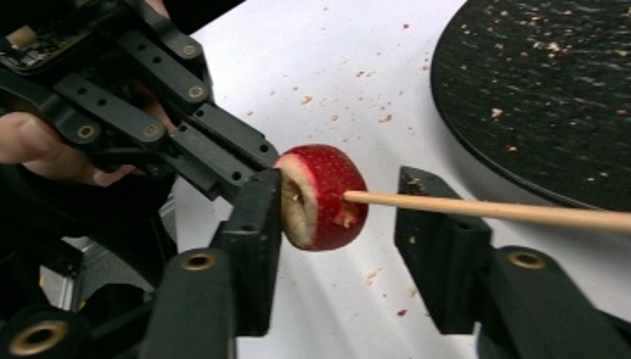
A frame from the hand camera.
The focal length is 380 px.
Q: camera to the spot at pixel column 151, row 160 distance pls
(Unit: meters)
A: 0.134 meters.
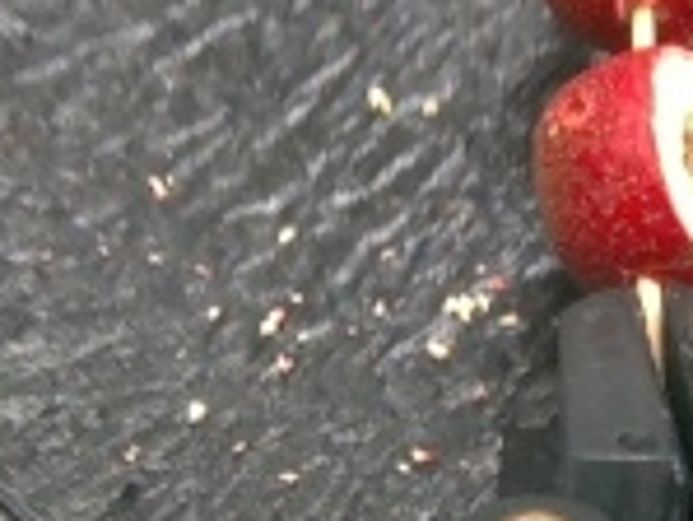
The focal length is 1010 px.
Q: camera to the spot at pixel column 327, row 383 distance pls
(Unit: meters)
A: 0.132 meters.
